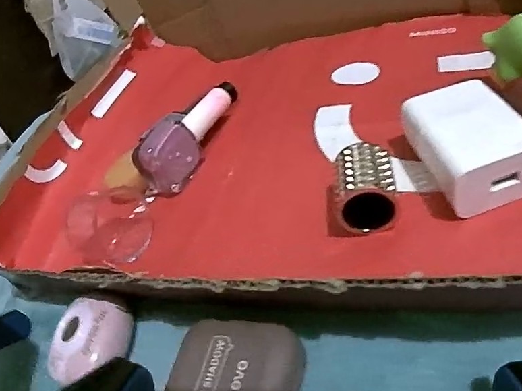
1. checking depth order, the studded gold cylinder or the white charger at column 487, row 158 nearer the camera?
The white charger
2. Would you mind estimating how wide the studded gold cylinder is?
About 0.025 m
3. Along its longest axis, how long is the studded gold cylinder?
About 0.038 m
